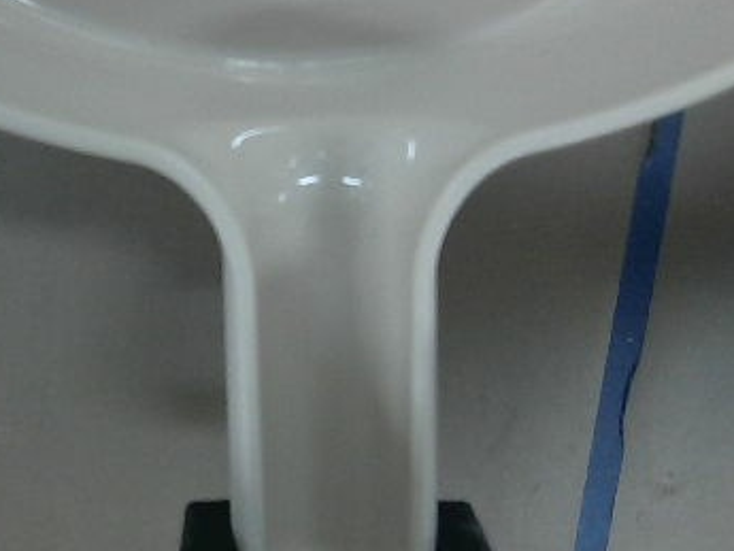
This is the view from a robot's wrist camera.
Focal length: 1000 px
From the viewpoint, the spot at (656, 456) is farther than the spot at (318, 349) by approximately 14.6 centimetres.
For the spot at (26, 515) versus the spot at (186, 94), closer to the camera is the spot at (186, 94).
Of the spot at (575, 120) and the spot at (675, 130), the lower depth value goes to the spot at (575, 120).
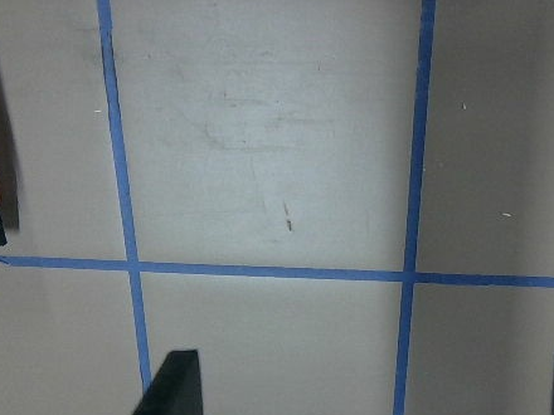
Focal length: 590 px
For the spot at (297, 398) versus the spot at (120, 76), closer to the camera is the spot at (120, 76).
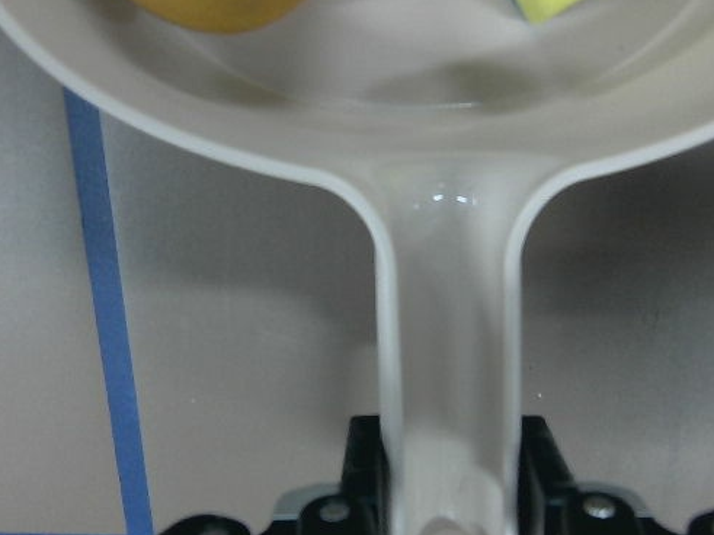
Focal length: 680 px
For the spot at (67, 515) versus the spot at (444, 160), closer to the camera is the spot at (444, 160).
